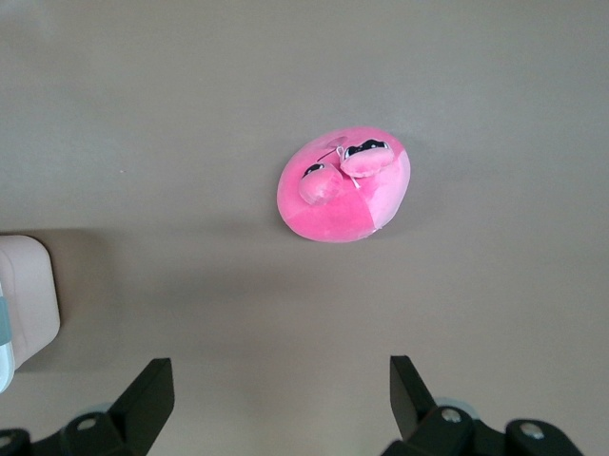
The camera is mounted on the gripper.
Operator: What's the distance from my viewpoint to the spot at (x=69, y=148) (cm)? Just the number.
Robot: 59.2
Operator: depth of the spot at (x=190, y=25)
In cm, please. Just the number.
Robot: 55.2
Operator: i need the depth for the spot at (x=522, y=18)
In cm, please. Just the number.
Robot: 52.5
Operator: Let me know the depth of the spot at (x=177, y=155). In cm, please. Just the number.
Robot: 58.4
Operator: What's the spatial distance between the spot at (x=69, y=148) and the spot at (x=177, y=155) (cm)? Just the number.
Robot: 17.9
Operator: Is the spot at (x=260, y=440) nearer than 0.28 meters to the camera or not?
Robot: No.
